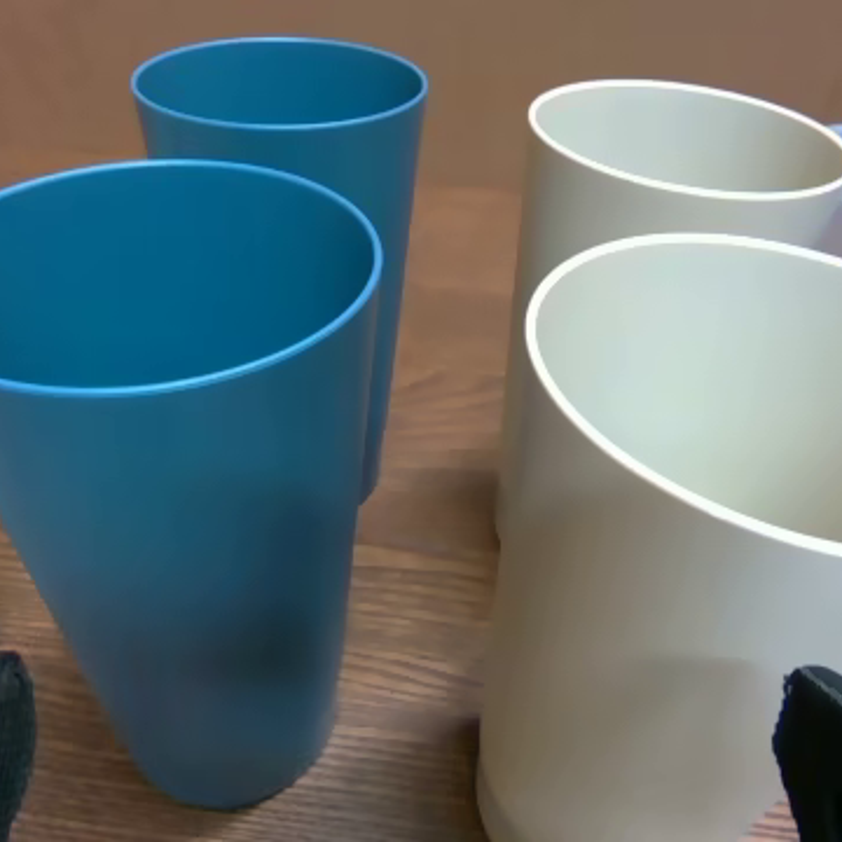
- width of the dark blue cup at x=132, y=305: 7.6 centimetres
